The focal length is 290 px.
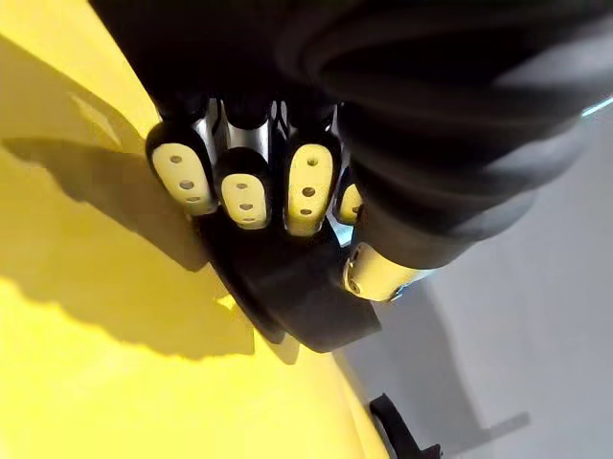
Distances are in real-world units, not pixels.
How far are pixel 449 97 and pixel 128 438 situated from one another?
98 mm

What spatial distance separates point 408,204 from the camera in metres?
0.069

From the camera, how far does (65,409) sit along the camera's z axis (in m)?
0.058

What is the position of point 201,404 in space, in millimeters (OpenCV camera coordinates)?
(-30, 45, 79)

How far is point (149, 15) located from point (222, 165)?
0.043 metres

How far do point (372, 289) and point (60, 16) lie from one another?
0.192 metres

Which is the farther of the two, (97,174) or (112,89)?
(112,89)

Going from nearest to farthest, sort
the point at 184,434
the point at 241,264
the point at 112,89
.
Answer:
the point at 184,434
the point at 241,264
the point at 112,89

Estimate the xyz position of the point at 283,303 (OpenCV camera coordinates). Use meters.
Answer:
(-0.014, 0.031, 0.142)

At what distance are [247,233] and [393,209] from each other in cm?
7.6

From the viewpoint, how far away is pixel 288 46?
62mm

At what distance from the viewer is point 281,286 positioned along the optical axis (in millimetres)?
139

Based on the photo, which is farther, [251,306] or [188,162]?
[251,306]

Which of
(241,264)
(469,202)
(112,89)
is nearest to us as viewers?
(469,202)

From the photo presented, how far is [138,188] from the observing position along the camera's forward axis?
0.098m

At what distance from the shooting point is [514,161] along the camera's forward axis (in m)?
0.053

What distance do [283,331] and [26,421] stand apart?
11.7cm

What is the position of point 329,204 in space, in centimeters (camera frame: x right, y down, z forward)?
(0.7, -1.6, 12.4)

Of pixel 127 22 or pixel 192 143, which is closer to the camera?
pixel 127 22

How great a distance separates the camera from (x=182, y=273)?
0.265 ft

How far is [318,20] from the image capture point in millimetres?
51

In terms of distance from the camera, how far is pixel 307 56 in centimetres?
6.1

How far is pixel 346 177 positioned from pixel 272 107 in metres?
0.042
